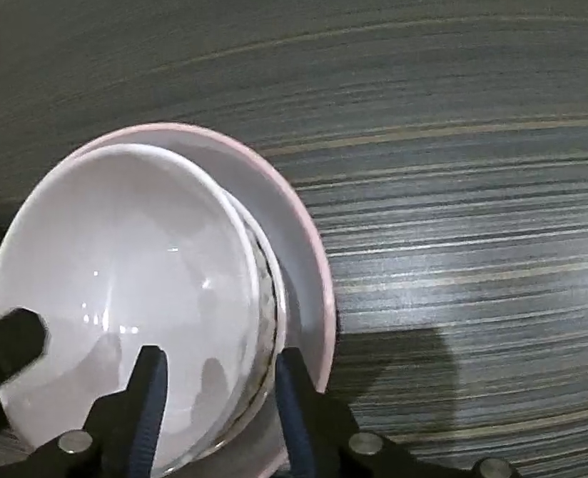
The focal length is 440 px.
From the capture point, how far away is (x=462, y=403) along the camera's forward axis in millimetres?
197

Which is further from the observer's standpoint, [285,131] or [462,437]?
[285,131]

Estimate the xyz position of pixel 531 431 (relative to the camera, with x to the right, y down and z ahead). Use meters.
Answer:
(0.124, 0.095, 0.186)

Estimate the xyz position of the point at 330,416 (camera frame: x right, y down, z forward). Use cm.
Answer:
(0.9, 4.0, 9.4)

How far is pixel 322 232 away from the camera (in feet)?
0.753

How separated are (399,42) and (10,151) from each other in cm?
29.9

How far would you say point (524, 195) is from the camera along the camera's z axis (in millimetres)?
212

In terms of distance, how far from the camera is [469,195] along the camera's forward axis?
8.62 inches

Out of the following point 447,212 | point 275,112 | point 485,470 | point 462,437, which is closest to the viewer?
point 485,470

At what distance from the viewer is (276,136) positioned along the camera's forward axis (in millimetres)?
248

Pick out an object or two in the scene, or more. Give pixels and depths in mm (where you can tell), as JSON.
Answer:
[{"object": "streaked grey table", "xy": [477, 70], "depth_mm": 233}, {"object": "patterned bowl", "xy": [267, 320]}]

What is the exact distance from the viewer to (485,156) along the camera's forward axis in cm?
22.1

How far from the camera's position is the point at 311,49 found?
25.7 centimetres

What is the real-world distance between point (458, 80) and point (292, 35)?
0.108 m

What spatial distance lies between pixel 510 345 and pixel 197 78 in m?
0.242

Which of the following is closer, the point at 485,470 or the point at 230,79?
the point at 485,470

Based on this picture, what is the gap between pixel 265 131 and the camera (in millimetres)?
250

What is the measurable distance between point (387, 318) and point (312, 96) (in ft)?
0.429
